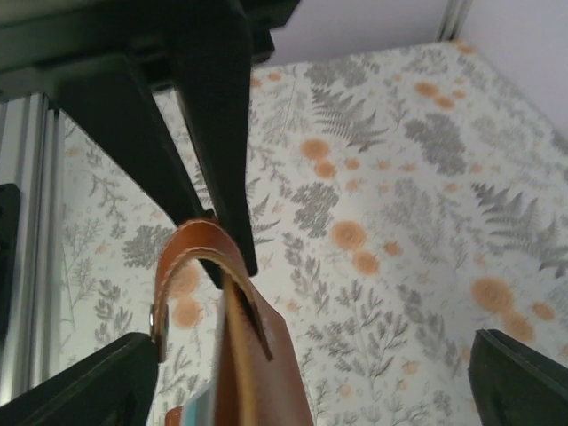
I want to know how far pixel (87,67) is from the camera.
approximately 9.2 cm
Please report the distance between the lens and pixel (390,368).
approximately 36.1 cm
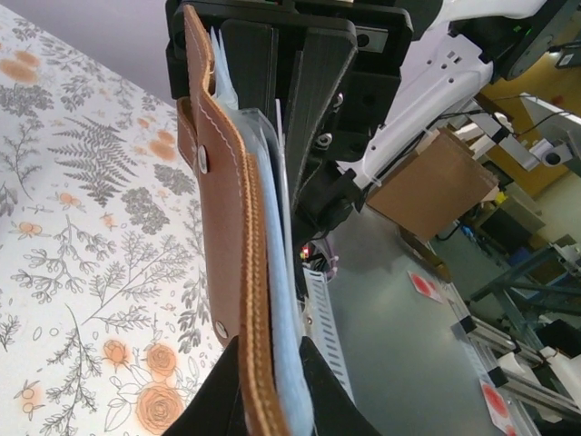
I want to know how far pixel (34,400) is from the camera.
approximately 24.4 cm
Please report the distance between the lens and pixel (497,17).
approximately 42.0 cm
